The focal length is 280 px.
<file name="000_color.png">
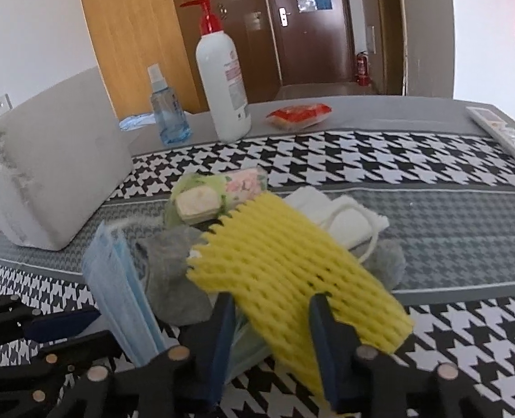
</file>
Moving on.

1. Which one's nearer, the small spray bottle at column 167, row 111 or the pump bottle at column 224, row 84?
the pump bottle
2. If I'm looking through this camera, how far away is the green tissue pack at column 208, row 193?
around 20.9 cm
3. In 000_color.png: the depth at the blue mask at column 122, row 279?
around 13.1 cm
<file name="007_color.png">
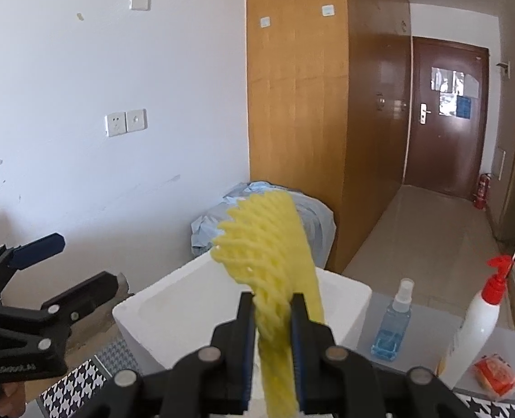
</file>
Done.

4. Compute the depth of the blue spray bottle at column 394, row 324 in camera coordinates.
around 29.6 cm
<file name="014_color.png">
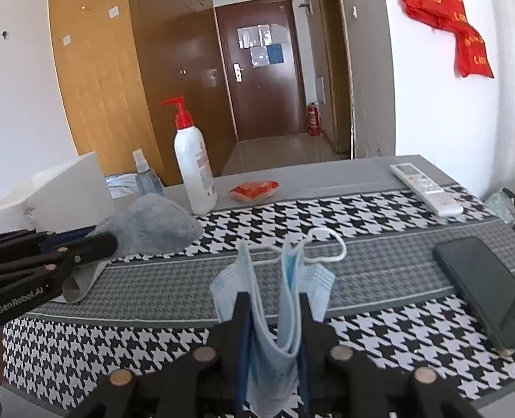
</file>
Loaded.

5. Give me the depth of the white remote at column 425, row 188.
around 37.4 cm
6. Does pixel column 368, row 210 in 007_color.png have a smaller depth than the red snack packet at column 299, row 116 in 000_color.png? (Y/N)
N
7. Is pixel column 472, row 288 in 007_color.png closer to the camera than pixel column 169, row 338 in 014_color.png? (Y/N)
N
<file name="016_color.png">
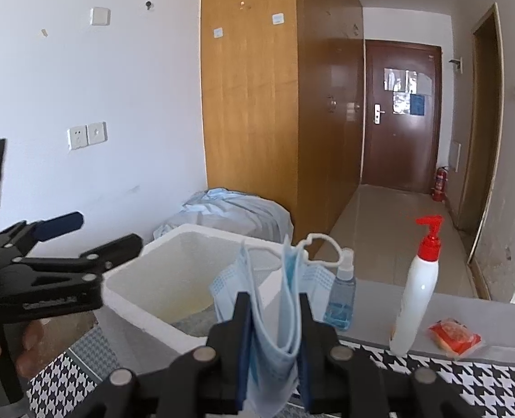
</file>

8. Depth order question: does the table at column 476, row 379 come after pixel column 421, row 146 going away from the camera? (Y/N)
N
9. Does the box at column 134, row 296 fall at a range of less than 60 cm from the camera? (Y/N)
Y
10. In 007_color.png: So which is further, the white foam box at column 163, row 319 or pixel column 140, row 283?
pixel column 140, row 283
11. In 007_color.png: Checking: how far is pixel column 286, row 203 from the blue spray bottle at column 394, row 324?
around 26.2 cm
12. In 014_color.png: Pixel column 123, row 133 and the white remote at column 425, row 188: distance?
around 150.6 cm
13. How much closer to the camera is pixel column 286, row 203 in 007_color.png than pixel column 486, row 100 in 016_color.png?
154.0 cm
